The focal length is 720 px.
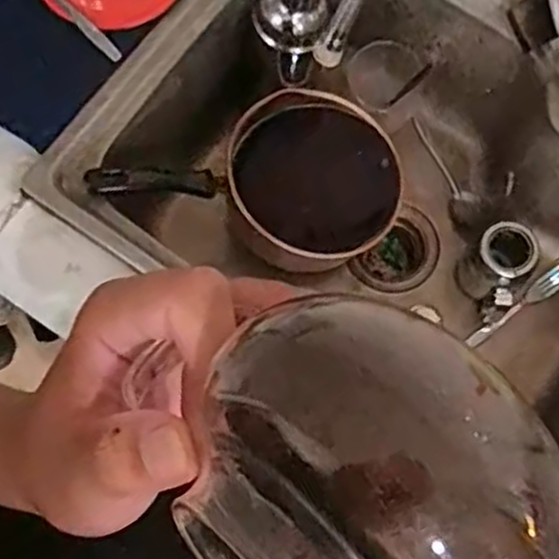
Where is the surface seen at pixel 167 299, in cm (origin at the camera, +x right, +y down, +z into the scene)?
(-3.2, 0.6, 21.1)

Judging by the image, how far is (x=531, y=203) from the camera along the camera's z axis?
793mm

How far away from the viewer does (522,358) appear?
2.532 ft

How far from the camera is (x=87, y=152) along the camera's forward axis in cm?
66.9

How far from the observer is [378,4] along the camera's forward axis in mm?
755

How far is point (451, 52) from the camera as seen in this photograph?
0.78 m

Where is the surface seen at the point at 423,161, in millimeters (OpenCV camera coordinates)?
(170, -138, 844)

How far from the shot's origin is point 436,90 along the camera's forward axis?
2.669ft

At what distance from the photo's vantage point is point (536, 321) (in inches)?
30.97

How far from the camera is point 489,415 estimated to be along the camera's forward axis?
162mm

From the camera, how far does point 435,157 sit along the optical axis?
0.84m
